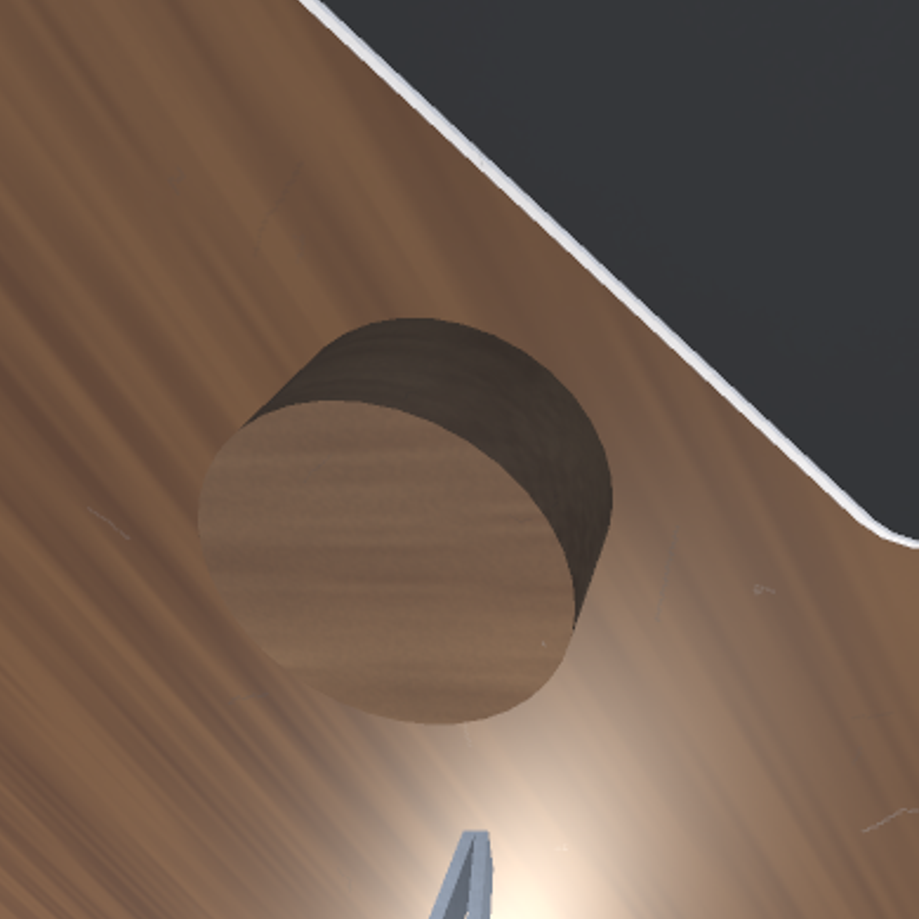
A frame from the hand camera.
**Question:** Let me know the depth of the cylinder.
**Answer:** Around 9.9 centimetres.

**Question:** From the wrist camera, does the cylinder show up left or right of the gripper?
**Answer:** Left.

**Question:** is the surface at [583, 446] more right than the gripper fingers
Reply YES or NO.
**Answer:** NO.

**Question:** How much further along its pointing direction must the tool tip go to reach the level of the surface at [583, 446]?
**Answer:** Around 1.5 centimetres.

